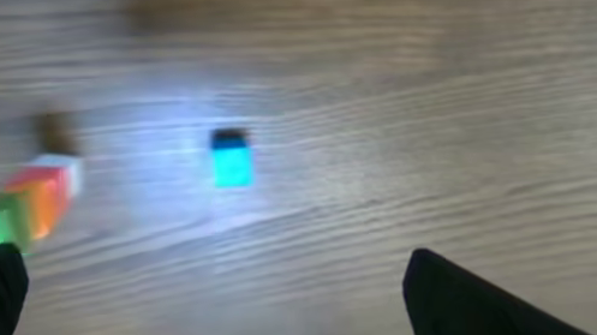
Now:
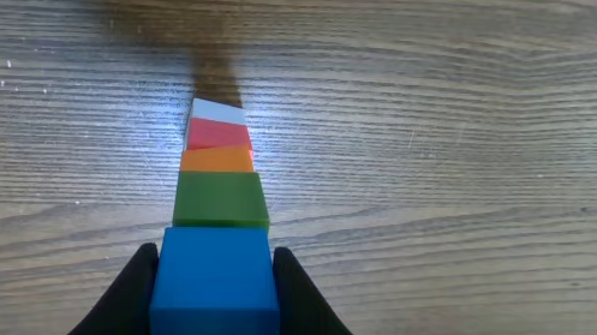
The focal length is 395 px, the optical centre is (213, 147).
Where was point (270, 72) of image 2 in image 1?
[96, 129]
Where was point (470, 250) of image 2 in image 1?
[295, 247]
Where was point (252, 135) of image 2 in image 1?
[95, 174]
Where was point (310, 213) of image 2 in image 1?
[156, 229]
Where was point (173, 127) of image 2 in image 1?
hidden
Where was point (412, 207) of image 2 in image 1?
[234, 215]
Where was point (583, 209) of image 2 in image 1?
[371, 201]
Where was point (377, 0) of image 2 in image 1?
[154, 71]
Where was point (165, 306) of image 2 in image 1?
on the gripper
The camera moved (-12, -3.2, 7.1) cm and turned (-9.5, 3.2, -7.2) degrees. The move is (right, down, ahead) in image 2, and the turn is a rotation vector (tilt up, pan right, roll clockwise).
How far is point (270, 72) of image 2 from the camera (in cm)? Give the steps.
In image 1: (96, 129)
Lens distortion: small
Without the rotation = (96, 129) rotated by (9.5, -3.2, 7.2) degrees = (76, 45)
Disparity in x = 76 - 270 = -194 px
Pixels from centre = 76 - 213 = -137 px
Depth = (focal length * move right - pixels from centre * move ahead) / disparity = (395 * (-12) - (-137) * 7.1) / (-194) = (-4740 - (-972.7)) / (-194) = -3767.3 / (-194) = 19.4 cm
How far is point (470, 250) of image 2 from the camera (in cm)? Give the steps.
In image 1: (295, 247)
Lens distortion: small
Without the rotation = (295, 247) rotated by (9.5, -3.2, 7.2) degrees = (262, 187)
Disparity in x = 262 - 470 = -208 px
Pixels from centre = 262 - 213 = 49 px
Depth = (focal length * move right - pixels from centre * move ahead) / disparity = (395 * (-12) - 49 * 7.1) / (-208) = (-4740 - 347.9) / (-208) = -5087.9 / (-208) = 24.5 cm
